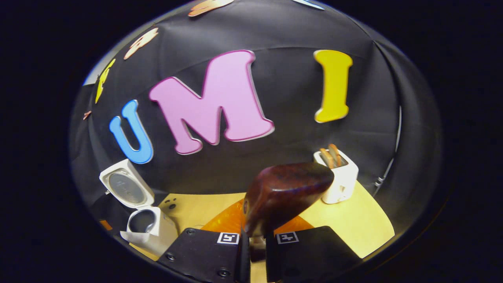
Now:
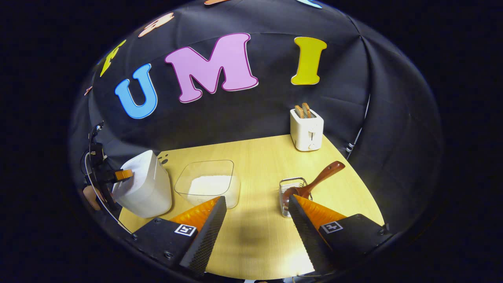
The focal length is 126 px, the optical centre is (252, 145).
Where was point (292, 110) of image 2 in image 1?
[317, 154]
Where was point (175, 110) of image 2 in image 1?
[174, 161]
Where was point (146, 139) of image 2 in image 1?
[152, 181]
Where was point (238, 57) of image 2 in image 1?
[241, 89]
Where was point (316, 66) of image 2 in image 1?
[344, 92]
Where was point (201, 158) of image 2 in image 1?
[211, 212]
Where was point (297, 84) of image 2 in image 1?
[323, 122]
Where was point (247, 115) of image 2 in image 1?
[262, 165]
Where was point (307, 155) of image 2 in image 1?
[335, 207]
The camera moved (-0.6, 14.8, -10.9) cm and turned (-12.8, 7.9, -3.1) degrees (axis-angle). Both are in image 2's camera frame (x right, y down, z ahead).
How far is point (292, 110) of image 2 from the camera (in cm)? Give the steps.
In image 1: (317, 154)
Lens distortion: too large to triangulate
Depth ≈ 61.0 cm
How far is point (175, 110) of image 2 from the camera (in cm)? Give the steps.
In image 1: (174, 161)
Lens distortion: too large to triangulate
Depth ≈ 51.6 cm
